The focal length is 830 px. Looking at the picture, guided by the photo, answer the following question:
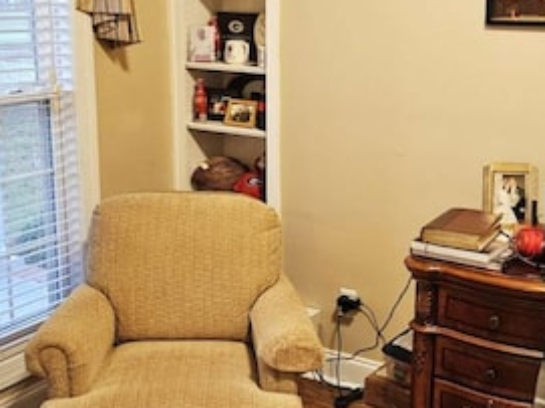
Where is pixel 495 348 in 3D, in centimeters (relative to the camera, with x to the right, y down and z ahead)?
(59, 38, 216)

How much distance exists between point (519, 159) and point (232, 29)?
124 centimetres

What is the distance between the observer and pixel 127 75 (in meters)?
3.05

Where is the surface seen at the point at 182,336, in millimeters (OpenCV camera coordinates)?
(-276, 407, 2572)

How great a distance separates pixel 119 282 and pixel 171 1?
1.18 metres

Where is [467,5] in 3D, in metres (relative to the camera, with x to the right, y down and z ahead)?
(0.62, -0.64, 2.60)

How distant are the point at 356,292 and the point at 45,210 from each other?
115 centimetres

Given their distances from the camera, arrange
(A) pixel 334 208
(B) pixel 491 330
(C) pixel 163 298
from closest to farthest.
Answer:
(B) pixel 491 330 < (C) pixel 163 298 < (A) pixel 334 208

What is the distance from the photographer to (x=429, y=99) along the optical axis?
2.74m

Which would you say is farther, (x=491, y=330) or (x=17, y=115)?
(x=17, y=115)

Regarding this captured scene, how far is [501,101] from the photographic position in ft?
8.52

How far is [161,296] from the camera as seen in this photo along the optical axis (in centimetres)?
257

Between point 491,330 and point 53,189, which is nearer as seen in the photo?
point 491,330

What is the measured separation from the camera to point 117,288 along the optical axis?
2568mm

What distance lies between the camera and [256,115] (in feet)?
10.4

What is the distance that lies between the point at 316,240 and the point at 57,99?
3.50ft

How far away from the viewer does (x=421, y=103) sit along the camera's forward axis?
2759 millimetres

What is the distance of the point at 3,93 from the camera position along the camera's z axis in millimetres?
2667

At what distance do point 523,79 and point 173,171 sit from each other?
4.77 ft

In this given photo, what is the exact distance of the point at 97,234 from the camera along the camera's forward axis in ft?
8.58

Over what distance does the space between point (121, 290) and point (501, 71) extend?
137cm

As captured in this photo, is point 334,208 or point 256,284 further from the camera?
point 334,208

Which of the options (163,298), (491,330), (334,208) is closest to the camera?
(491,330)
